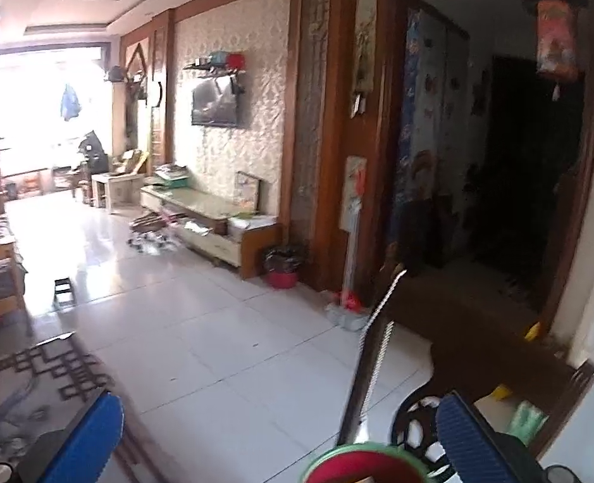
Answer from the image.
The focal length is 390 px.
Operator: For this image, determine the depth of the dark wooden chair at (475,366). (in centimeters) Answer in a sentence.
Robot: Its depth is about 56 centimeters.
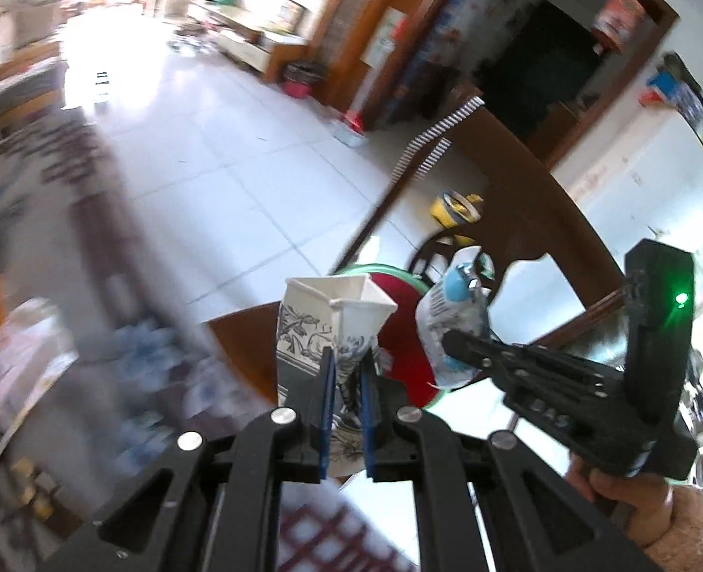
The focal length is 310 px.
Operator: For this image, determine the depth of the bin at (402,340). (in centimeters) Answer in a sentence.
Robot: Its depth is about 56 centimeters.
